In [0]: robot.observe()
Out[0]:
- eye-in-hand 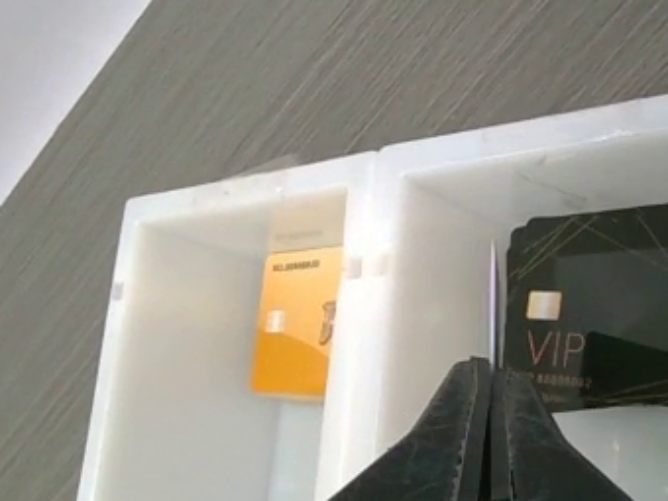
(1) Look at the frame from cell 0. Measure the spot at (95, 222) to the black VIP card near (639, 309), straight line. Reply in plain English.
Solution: The real-world distance between the spot at (95, 222) and the black VIP card near (639, 309) is approximately 13.5 inches.
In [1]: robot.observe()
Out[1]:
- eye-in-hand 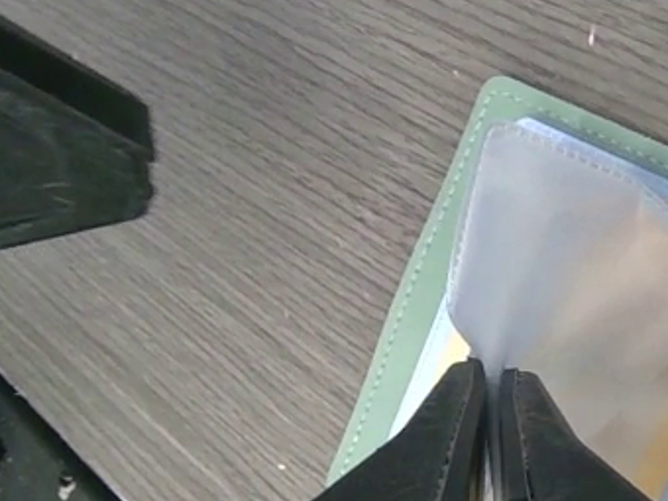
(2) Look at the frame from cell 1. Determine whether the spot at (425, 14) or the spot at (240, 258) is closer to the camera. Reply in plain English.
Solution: Checking the spot at (425, 14) against the spot at (240, 258), the one with less depth is the spot at (425, 14).
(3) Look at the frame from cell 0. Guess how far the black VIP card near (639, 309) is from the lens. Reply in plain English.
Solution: Judging by eye, the black VIP card near (639, 309) is 8.9 inches from the camera.
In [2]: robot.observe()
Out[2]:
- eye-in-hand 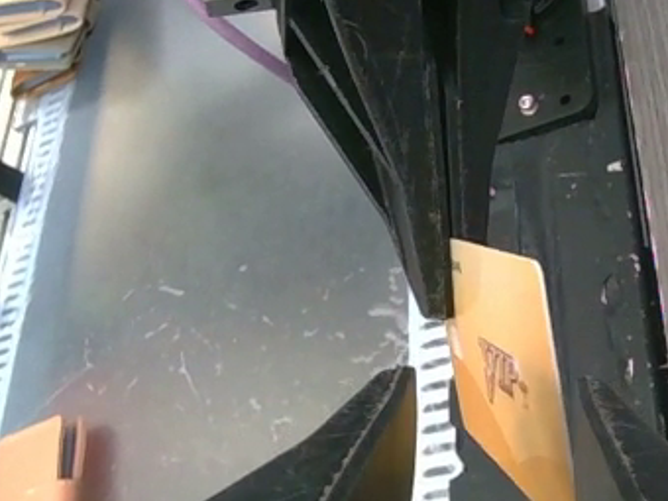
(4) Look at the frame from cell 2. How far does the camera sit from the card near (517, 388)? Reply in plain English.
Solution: The distance between the camera and the card near (517, 388) comes out to 6.5 inches.
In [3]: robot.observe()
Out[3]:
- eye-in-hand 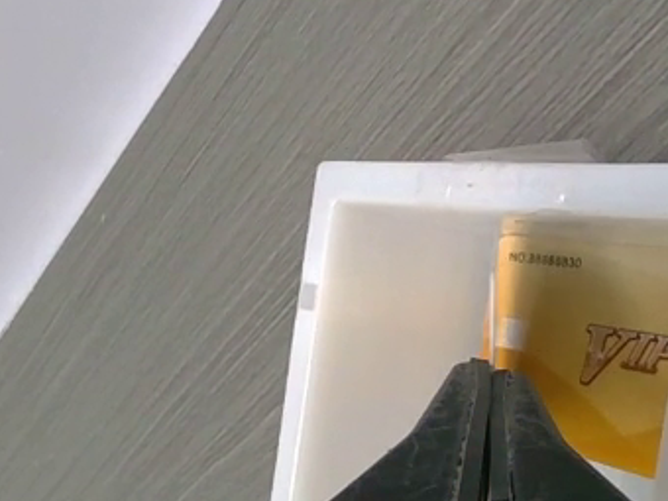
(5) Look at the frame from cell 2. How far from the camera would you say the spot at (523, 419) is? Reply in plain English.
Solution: The distance from the camera to the spot at (523, 419) is 6.5 inches.
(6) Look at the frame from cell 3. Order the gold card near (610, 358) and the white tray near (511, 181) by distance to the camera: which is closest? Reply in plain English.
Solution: The gold card near (610, 358) and the white tray near (511, 181) differ in depth, and the closer of them is the white tray.
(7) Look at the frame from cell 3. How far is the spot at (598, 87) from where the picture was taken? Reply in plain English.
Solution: The spot at (598, 87) sits 10.0 inches from the camera.
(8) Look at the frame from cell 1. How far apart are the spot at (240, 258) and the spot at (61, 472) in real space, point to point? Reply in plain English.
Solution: Taking depth into account, the spot at (240, 258) and the spot at (61, 472) are 4.1 inches apart.
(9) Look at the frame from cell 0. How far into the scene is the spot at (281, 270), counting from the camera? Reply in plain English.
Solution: Along the camera's viewing axis, the spot at (281, 270) is 13.3 inches out.
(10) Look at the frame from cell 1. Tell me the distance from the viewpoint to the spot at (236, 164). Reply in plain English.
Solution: Judging by eye, the spot at (236, 164) is 9.2 inches from the camera.
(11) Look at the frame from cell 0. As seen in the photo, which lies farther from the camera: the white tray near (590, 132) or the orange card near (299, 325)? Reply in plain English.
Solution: Comparing the white tray near (590, 132) with the orange card near (299, 325), the object at greater depth is the orange card.
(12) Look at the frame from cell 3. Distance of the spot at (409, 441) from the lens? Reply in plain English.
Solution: The distance between the lens and the spot at (409, 441) is 4.1 inches.
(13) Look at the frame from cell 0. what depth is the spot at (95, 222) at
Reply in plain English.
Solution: The distance between the lens and the spot at (95, 222) is 19.5 inches.
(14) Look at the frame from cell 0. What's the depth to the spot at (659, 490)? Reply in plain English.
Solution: The photo places the spot at (659, 490) at a depth of 9.4 inches.
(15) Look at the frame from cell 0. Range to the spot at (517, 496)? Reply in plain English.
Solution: From the lens, the spot at (517, 496) is about 3.3 inches away.
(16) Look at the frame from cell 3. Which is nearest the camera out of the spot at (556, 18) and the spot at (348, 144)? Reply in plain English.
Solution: Measured from the camera, the closer of the spot at (556, 18) and the spot at (348, 144) is the spot at (556, 18).
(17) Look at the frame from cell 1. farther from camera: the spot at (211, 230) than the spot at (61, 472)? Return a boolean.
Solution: False
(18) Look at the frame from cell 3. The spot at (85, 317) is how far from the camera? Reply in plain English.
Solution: The distance between the lens and the spot at (85, 317) is 20.5 inches.
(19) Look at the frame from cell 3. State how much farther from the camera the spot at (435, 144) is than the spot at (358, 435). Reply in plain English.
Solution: Compared with the spot at (358, 435), the spot at (435, 144) is farther from the lens by 3.2 inches.
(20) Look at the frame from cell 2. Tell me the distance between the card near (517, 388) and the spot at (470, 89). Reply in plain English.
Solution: The real-world distance between the card near (517, 388) and the spot at (470, 89) is approximately 2.5 inches.
